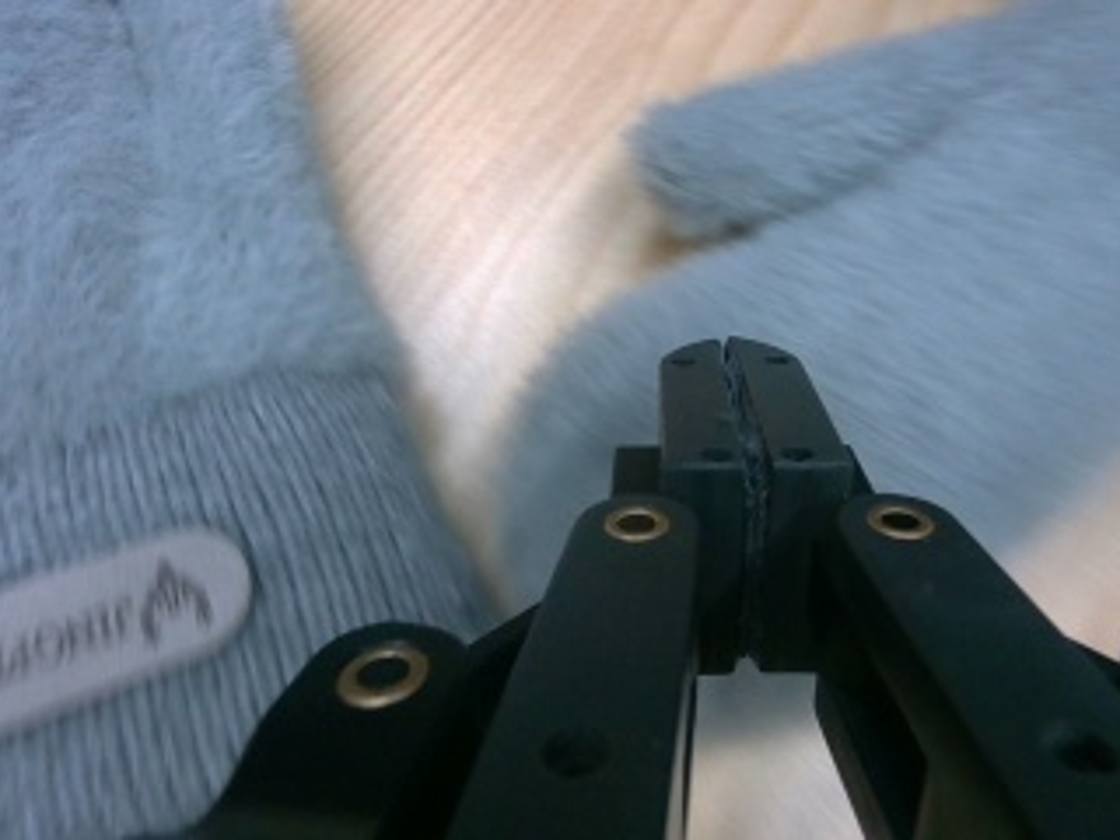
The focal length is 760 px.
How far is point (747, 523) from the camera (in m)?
0.085
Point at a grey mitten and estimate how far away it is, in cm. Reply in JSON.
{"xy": [162, 365], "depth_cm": 10.4}
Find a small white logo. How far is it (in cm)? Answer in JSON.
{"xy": [92, 624], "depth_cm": 8.8}
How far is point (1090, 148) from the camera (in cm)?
17.4
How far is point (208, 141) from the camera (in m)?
0.125
